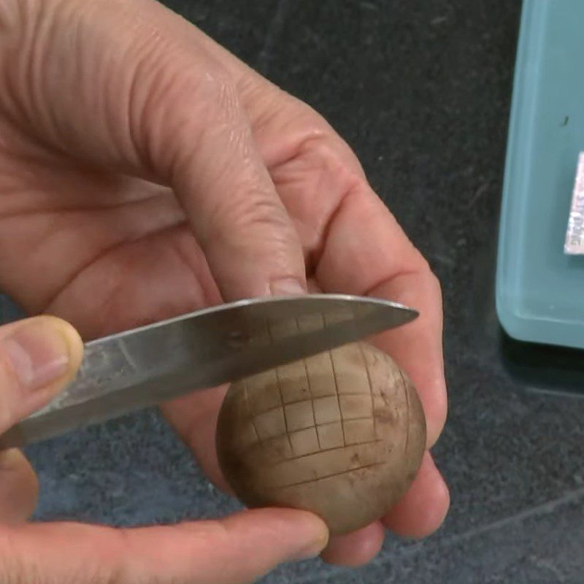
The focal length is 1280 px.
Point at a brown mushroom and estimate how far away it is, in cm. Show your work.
Location: (325, 436)
Opposite edges: (218, 447), (424, 426)
Span in pixels = √((424 - 218)² + (447 - 426)²) = 207 px
Physical span ≈ 5.0 cm
Depth = focal length · physical span / span in pixels = 1280 · 5.0 / 207 = 30.9 cm
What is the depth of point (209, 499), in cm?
42.8
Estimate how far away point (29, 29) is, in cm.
34.4
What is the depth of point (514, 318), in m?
0.442
